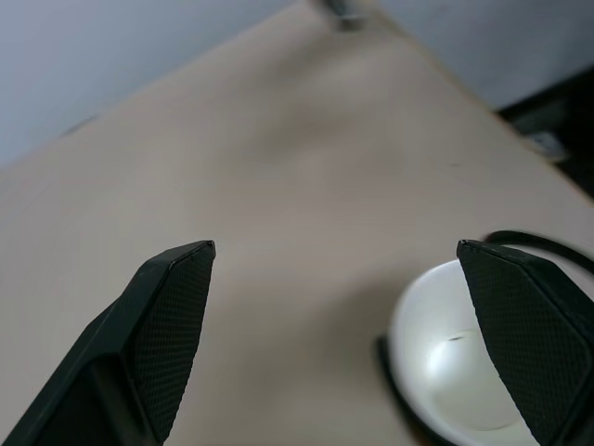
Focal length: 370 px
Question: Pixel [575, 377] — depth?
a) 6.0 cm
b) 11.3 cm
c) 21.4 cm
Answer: a

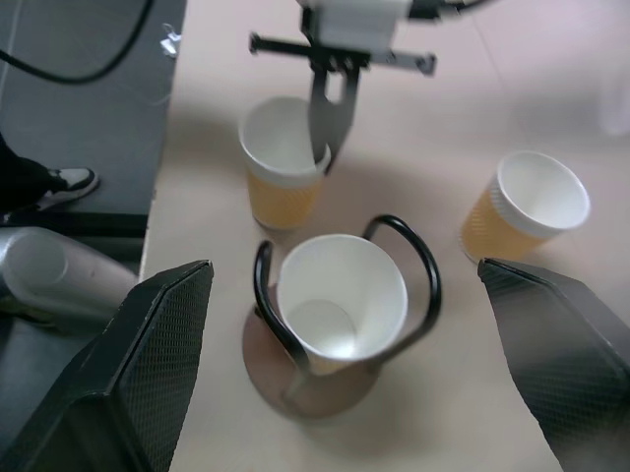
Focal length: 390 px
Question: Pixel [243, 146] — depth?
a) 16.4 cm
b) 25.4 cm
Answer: b

